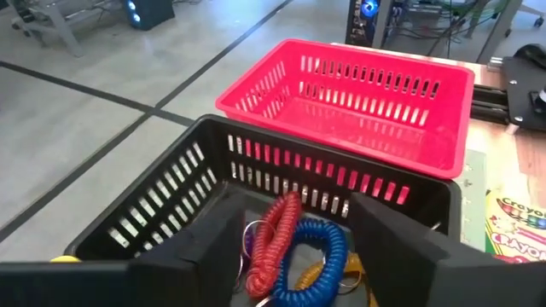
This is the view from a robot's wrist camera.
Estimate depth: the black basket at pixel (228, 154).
0.194 meters
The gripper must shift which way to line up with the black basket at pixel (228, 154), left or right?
left
